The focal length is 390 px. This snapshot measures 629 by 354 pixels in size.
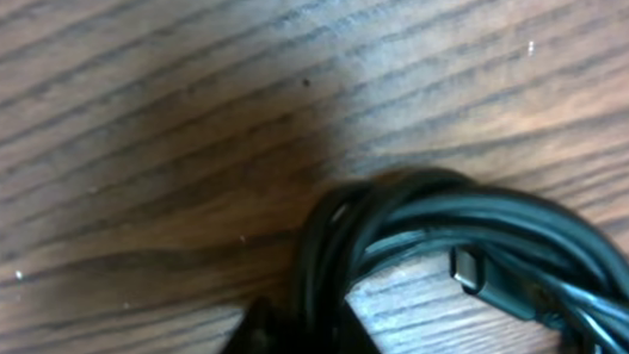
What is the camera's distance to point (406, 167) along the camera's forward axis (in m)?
0.10

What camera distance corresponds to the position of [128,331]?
0.10 metres

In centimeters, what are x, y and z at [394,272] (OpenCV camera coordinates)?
(2.1, 2.6, 10.4)

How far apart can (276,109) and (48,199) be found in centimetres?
5.8

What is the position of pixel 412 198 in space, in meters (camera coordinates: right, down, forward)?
(0.022, 0.005, 0.089)

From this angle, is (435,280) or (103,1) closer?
(103,1)

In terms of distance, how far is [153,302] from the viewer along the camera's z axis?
0.10 m

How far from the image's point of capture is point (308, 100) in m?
0.09

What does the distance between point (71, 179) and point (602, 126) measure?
0.13 meters

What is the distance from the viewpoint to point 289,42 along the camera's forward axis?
8.8 cm

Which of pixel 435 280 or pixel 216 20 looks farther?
pixel 435 280

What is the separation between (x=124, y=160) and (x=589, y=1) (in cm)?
11.7

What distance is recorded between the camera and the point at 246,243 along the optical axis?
98 millimetres

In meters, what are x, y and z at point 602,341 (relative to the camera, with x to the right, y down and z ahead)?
(0.070, 0.040, 0.094)

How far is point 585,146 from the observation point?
101mm

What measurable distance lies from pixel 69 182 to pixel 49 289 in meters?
0.03

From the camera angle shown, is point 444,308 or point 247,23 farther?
point 444,308

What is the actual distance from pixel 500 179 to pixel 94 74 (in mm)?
101

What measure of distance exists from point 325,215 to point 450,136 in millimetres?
37

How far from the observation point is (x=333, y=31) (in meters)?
0.09

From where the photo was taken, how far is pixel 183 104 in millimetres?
89
